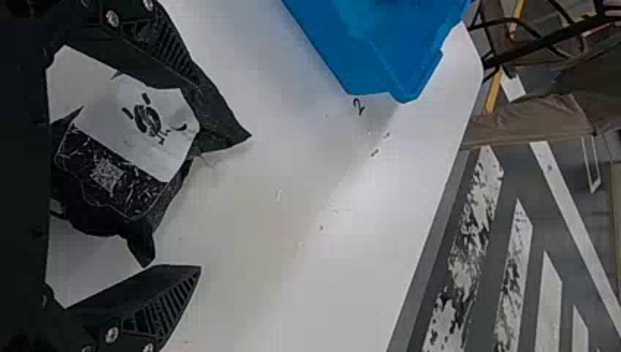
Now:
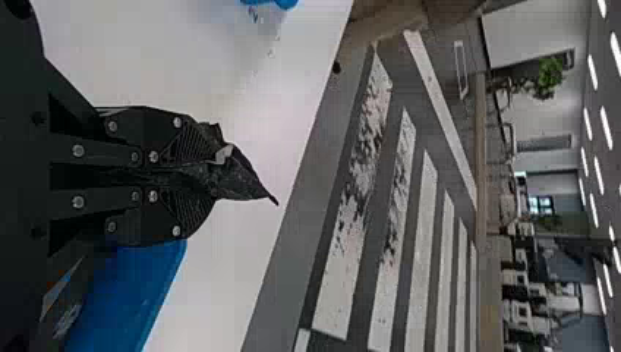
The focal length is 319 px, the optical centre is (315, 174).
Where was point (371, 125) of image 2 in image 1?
[476, 217]
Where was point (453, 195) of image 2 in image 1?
[586, 315]
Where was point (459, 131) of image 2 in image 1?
[590, 231]
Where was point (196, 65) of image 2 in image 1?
[276, 172]
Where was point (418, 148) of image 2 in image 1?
[535, 248]
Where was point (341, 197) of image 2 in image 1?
[437, 301]
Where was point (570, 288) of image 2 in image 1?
out of view
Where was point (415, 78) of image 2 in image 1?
[531, 166]
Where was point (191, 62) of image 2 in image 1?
[269, 169]
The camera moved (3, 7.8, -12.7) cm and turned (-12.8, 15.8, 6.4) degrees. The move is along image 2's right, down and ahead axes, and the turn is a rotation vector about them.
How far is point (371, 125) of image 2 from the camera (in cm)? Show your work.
Match in image 1: (476, 217)
Lens distortion: small
Corrected for the turn = (476, 217) rotated by (12.8, -15.8, -6.4) degrees = (376, 133)
Disparity in y = 133 - 125 = 8 px, too small to triangulate
Estimated depth ~ 261.8 cm
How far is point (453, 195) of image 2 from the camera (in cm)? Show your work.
Match in image 1: (586, 315)
Lens distortion: small
Corrected for the turn = (586, 315) rotated by (12.8, -15.8, -6.4) degrees = (458, 201)
Disparity in y = 201 - 195 = 6 px, too small to triangulate
Estimated depth ~ 479.0 cm
